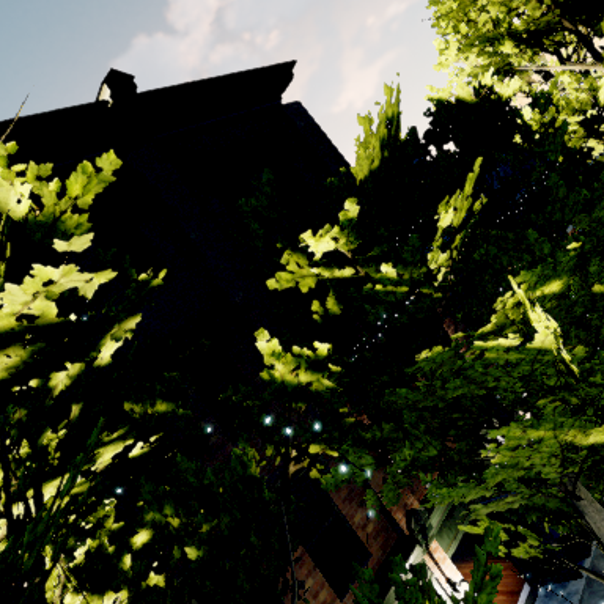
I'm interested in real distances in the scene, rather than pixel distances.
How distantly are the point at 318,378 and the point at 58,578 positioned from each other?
3439 mm

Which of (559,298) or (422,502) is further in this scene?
(422,502)

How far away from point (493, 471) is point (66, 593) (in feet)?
16.6

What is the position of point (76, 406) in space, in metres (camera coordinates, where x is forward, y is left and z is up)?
(3.88, 1.80, -0.81)

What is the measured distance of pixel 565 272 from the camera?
20.3 feet

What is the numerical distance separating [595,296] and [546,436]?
1916 millimetres

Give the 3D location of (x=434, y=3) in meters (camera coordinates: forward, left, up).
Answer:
(19.26, -5.04, 11.59)

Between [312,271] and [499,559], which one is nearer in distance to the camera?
[312,271]

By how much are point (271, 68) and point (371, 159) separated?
6836mm

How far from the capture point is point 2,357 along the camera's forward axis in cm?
213

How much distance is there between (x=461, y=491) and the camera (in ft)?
22.7

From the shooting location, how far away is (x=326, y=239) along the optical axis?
609cm

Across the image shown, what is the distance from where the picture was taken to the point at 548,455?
6.61m

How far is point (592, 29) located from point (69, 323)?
22646 mm

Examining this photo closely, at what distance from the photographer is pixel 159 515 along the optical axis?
4.41 m

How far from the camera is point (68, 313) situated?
317 inches

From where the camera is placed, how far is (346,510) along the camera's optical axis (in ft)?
31.2

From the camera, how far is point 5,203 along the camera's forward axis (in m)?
2.80

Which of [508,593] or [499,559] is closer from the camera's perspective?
[508,593]

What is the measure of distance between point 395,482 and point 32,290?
628cm

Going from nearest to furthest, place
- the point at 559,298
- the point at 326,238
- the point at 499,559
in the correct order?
the point at 326,238, the point at 559,298, the point at 499,559

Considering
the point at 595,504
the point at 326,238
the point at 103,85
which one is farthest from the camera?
the point at 103,85

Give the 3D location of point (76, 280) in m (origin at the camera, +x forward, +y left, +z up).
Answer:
(2.01, 0.95, 0.09)
